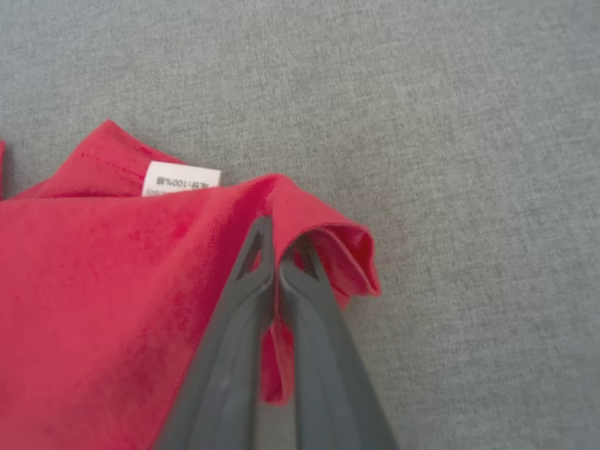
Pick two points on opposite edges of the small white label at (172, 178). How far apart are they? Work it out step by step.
Actual size ≈ 2.7 cm
Opposite edges: (145, 178), (220, 178)
Size in the image = 220 − 145 = 75 px
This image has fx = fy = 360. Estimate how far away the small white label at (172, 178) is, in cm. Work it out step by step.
Distance = focal length × actual size / size in the image = 360 × 2.7 / 75 = 13.0 cm
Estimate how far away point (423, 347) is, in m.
0.12
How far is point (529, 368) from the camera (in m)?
0.11
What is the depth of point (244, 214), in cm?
11.5
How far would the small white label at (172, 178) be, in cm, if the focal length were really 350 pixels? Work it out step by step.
Distance = focal length × actual size / size in the image = 350 × 2.7 / 75 = 12.6 cm
